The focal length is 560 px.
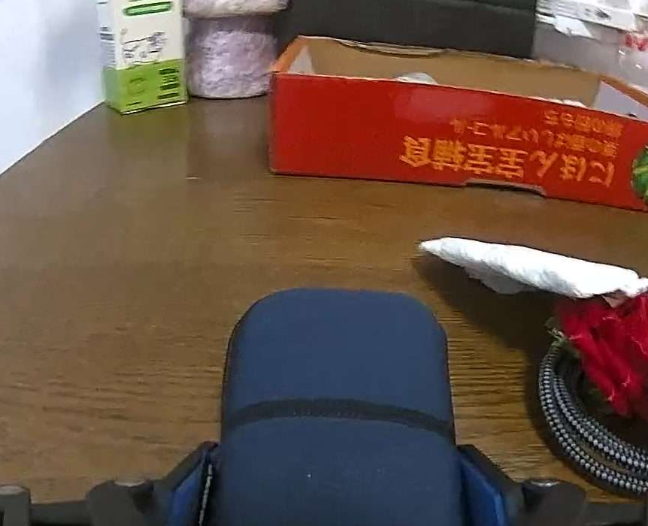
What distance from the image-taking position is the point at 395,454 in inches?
4.94

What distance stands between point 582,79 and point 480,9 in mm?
133

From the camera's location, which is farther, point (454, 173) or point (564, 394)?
point (454, 173)

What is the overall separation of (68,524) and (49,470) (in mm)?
90

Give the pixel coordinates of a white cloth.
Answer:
[537, 268]

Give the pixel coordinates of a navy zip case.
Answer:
(334,360)

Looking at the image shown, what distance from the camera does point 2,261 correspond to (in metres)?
0.275

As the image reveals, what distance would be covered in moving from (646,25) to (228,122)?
443 millimetres

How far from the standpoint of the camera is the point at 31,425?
175 mm

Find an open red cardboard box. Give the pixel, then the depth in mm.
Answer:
(478, 156), 364 mm

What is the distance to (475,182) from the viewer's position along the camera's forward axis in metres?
0.375

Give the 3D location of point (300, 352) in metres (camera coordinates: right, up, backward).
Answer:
(-0.007, -0.025, -0.155)

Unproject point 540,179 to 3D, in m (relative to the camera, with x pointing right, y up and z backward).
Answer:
(0.150, 0.061, -0.369)

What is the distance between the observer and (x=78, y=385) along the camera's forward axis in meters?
0.195

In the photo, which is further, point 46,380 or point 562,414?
point 46,380

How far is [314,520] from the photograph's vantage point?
11.2cm

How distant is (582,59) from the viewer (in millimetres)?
552

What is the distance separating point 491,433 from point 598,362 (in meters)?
0.045

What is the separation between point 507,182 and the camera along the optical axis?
14.65 inches

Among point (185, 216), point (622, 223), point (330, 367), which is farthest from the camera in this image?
point (622, 223)

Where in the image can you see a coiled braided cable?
[590, 442]
